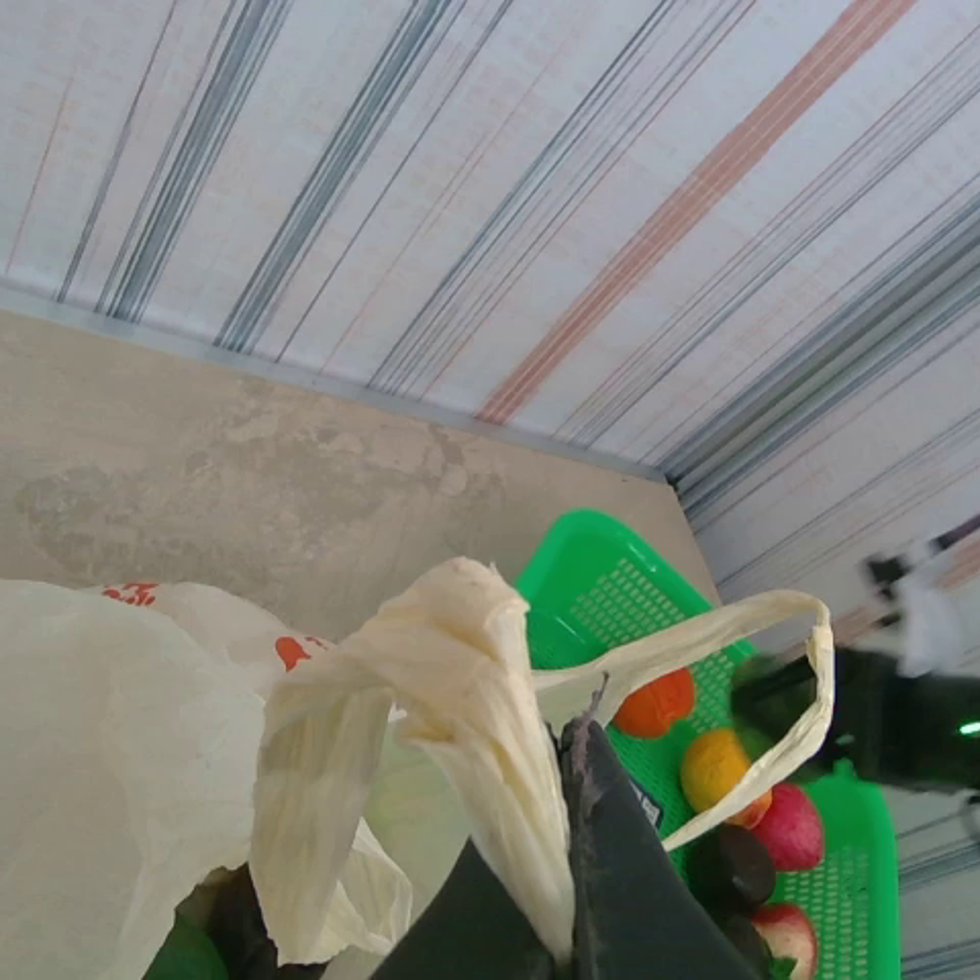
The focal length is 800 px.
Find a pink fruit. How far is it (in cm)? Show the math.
Pixel: (789, 831)
Edge pixels: (764, 845), (817, 813)
Size in the image = sqrt((817 - 764)**2 + (845 - 813)**2) = 62 px
Actual size ~ 4.9 cm
Depth = focal length * actual size / size in the image = 800 * 4.9 / 62 = 63.2 cm
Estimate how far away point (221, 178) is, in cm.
52.7
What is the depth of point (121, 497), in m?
0.48
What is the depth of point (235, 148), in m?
0.51
